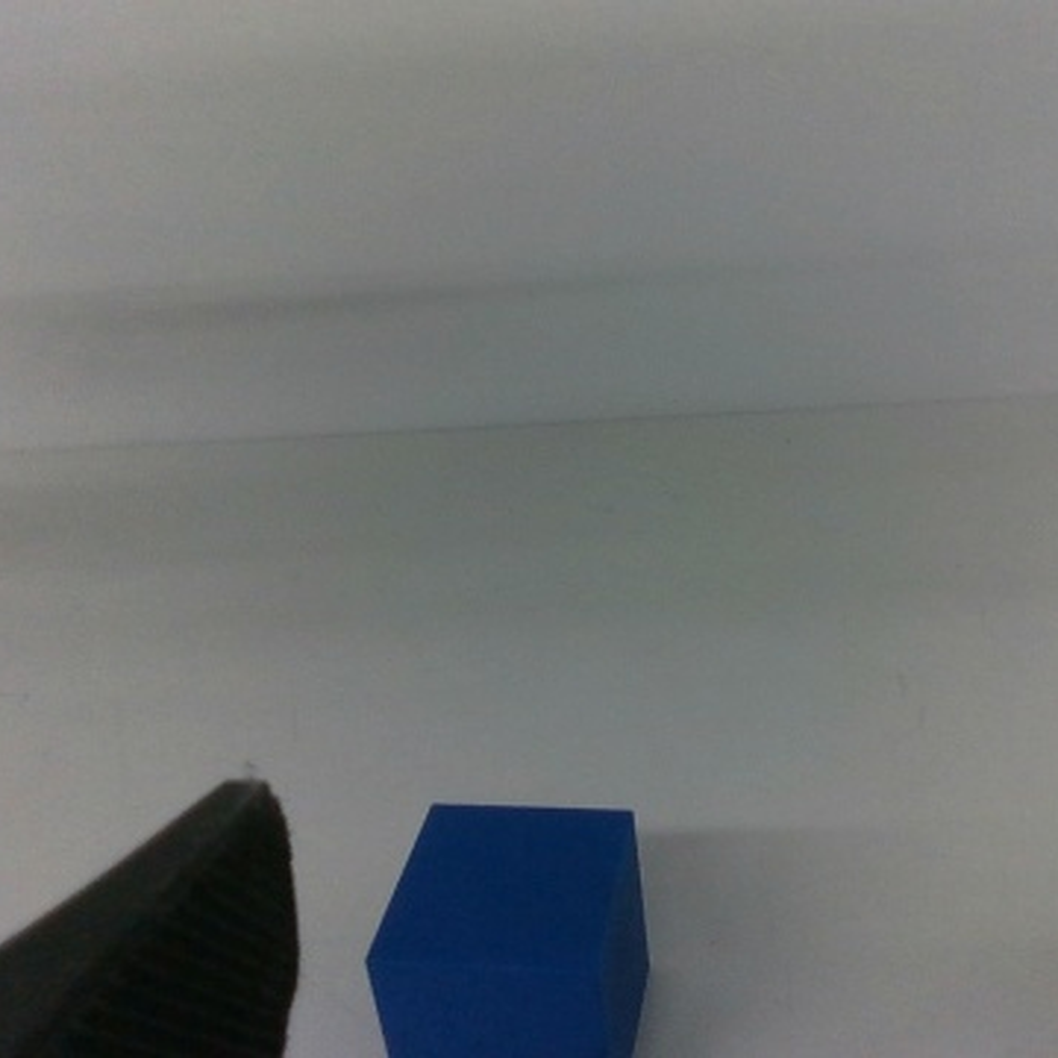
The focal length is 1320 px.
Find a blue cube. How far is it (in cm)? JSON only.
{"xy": [504, 965], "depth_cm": 27.4}
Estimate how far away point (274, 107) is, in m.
0.574
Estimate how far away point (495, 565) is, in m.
0.524
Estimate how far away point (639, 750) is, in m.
0.410
